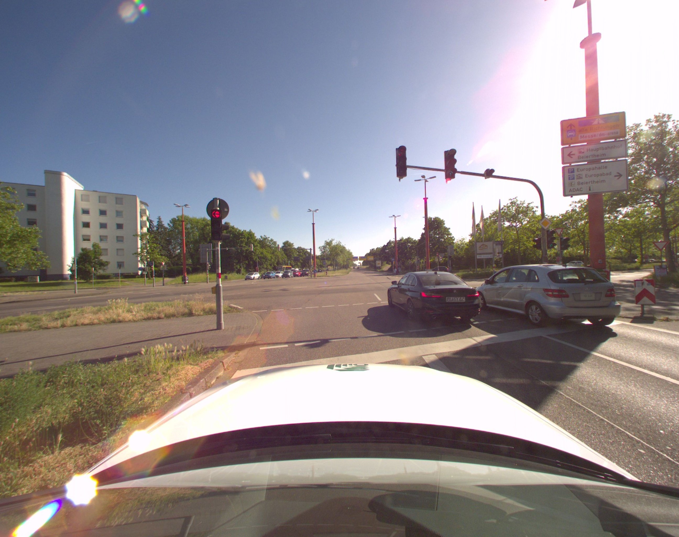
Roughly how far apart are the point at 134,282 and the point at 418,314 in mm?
55889

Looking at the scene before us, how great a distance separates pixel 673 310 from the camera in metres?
8.23

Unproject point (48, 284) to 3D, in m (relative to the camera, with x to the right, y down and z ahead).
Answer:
(-48.77, 2.77, 41.83)

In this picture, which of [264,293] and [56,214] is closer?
[264,293]

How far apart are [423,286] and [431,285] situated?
0.64ft

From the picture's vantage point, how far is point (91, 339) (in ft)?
20.5

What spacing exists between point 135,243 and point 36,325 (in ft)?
203

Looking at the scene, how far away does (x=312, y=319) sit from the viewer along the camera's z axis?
26.1 feet

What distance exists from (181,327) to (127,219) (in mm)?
66508

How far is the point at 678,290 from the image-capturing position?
13.8 meters

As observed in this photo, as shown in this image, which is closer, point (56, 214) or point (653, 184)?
point (653, 184)

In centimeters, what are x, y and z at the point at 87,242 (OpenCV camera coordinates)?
(-5340, -498, 5280)

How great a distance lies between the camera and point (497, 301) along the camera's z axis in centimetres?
840

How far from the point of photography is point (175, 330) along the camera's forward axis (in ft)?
22.4

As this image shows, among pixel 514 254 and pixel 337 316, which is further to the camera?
pixel 514 254

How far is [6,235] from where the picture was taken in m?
33.4

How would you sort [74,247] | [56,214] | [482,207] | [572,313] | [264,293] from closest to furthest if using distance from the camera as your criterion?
[572,313] → [264,293] → [482,207] → [56,214] → [74,247]

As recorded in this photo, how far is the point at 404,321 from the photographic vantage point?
24.1 feet

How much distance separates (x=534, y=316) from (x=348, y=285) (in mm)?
17112

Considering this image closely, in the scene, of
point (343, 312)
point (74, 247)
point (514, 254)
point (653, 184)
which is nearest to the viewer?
point (343, 312)

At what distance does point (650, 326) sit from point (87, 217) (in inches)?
3058

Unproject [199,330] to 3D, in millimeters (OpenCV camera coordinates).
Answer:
(-3857, 1661, 6766)

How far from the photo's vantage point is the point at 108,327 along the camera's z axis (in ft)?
24.7
